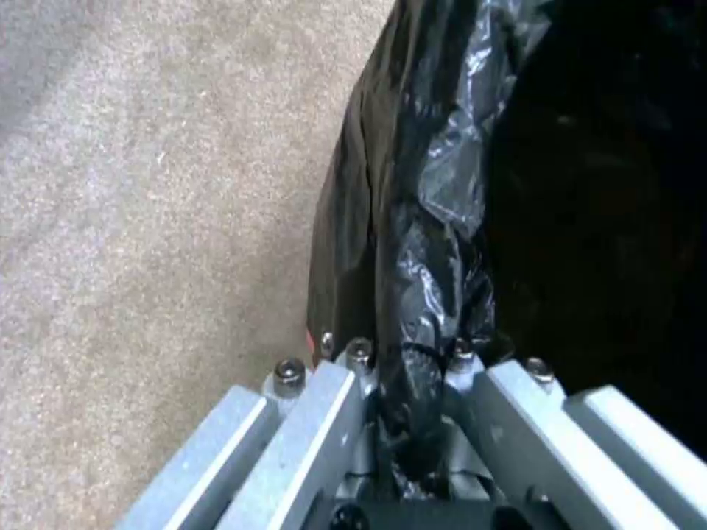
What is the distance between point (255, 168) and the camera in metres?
0.316

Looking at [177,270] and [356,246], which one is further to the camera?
[177,270]

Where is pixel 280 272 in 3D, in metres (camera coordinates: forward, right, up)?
(0.321, -0.063, -0.006)

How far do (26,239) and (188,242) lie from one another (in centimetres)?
11.2

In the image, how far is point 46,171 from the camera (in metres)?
0.271

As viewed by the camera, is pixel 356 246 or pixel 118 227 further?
pixel 118 227

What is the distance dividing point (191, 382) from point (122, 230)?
10.7 cm

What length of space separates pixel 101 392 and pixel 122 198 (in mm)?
115

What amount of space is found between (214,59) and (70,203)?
0.143m

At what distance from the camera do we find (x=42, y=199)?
10.61 inches

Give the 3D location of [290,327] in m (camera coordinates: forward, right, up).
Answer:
(0.321, -0.055, -0.043)

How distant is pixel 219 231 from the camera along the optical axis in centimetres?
30.6

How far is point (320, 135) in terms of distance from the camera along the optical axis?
0.335m

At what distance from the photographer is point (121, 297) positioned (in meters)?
0.283

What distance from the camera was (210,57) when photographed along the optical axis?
12.12 inches

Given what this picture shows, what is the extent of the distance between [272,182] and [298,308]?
8.8 centimetres

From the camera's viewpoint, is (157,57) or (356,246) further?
(157,57)

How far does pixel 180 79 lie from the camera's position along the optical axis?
301 millimetres

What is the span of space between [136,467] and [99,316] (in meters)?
0.094

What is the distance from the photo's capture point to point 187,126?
0.988 ft

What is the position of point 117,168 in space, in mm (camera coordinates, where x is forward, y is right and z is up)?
(285, -188, 57)
